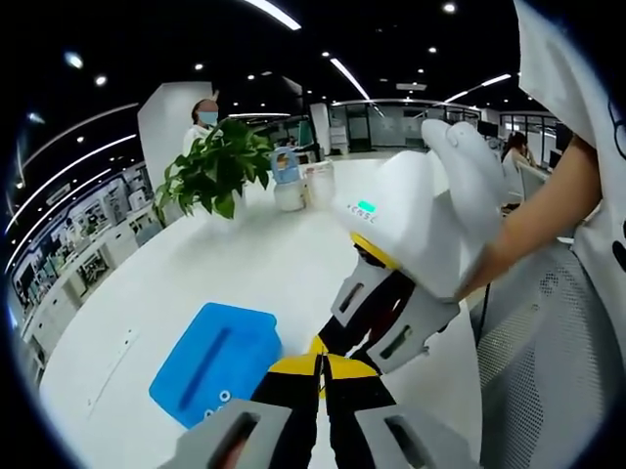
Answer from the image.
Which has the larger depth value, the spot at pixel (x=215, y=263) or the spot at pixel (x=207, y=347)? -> the spot at pixel (x=215, y=263)
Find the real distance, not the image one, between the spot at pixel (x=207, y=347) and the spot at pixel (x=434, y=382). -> 30.0 centimeters
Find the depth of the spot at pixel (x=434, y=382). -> 17.3 centimeters
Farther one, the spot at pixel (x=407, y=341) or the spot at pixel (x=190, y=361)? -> the spot at pixel (x=190, y=361)
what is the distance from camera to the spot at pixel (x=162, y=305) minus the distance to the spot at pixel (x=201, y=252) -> -17.8 centimeters
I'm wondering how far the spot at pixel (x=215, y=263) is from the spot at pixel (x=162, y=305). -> 17.2 centimeters
